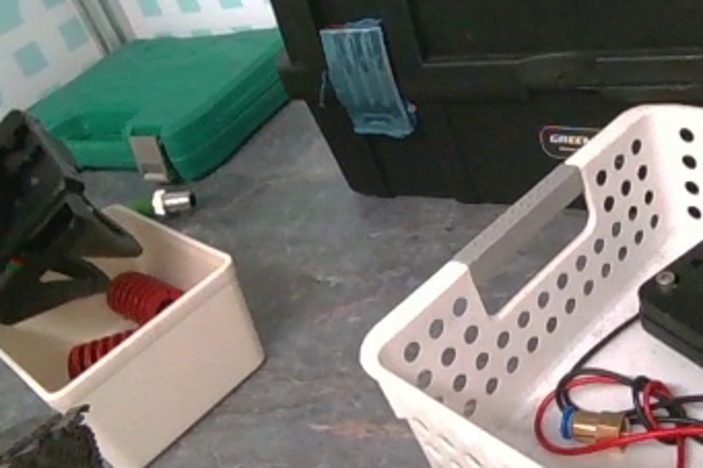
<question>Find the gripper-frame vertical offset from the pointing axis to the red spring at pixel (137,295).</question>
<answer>Down by 8.5in.</answer>
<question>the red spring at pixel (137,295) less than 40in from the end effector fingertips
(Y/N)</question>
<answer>Y.</answer>
